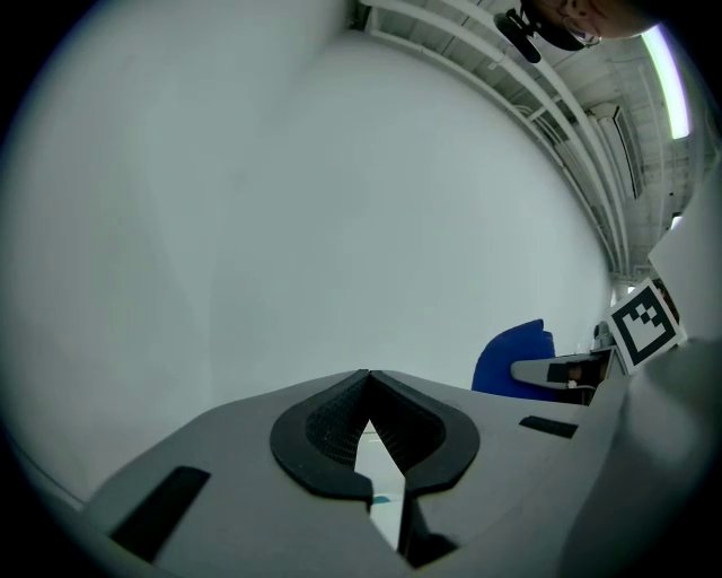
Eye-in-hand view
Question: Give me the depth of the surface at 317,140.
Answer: 22.0 inches.

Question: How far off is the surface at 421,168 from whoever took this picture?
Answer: 25.7 inches.

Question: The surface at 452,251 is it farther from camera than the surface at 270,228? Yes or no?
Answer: Yes.

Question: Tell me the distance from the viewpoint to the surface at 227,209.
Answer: 20.0 inches.

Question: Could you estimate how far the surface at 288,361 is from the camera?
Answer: 24.1 inches.

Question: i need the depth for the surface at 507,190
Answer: 30.3 inches.

